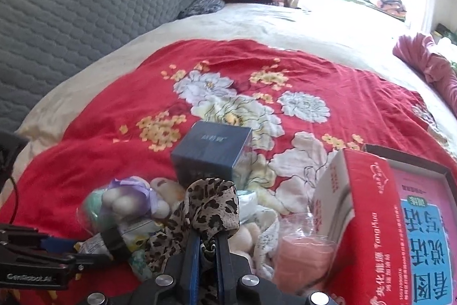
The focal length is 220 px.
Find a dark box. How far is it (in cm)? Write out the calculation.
Pixel: (214, 152)
Opposite edges: (172, 150), (238, 160)
Size in the image = sqrt((238 - 172)^2 + (160 - 150)^2) = 67 px
Physical size ≈ 7.5 cm
Distance = focal length * physical size / size in the image = 220 * 7.5 / 67 = 24.6 cm
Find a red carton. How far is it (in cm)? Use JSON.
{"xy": [368, 221], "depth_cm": 14.3}
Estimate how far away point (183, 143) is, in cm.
25.6
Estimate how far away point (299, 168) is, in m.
0.28
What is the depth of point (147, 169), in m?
0.30
